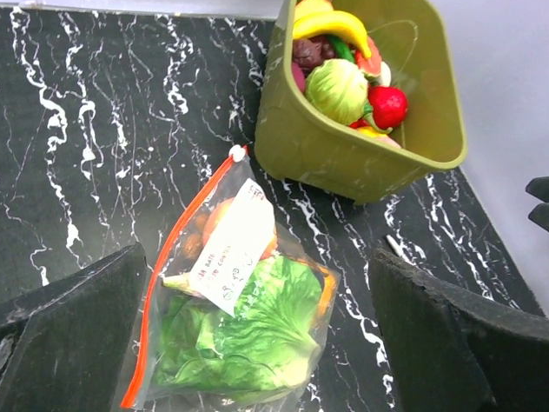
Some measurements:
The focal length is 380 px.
How distant is the orange zipper seen at (142, 363) from the gripper fingertips? I need it in millimeters. Number only.
Answer: 197
